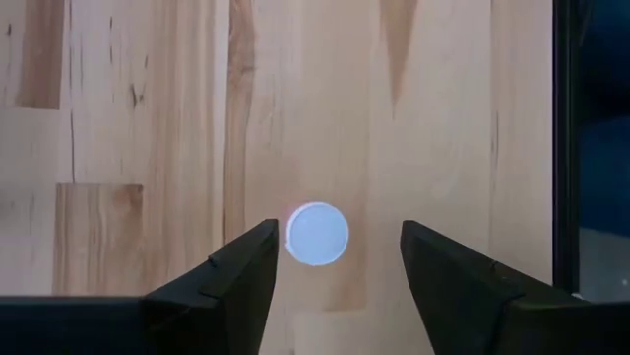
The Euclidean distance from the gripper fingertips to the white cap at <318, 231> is 1.1 inches.
